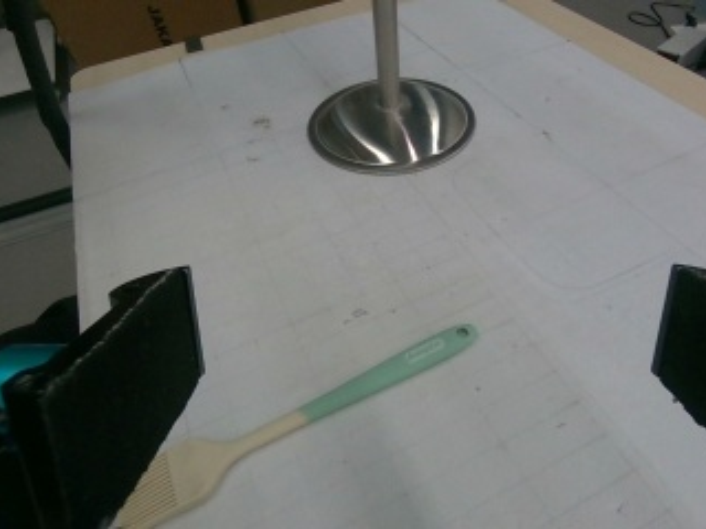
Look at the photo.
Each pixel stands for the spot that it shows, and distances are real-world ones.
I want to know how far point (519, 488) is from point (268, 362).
roughly 15cm
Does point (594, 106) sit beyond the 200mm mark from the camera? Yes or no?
yes
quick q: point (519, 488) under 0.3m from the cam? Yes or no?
yes
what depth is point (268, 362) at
roughly 28cm
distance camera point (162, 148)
roughly 44cm
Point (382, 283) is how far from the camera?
roughly 31cm
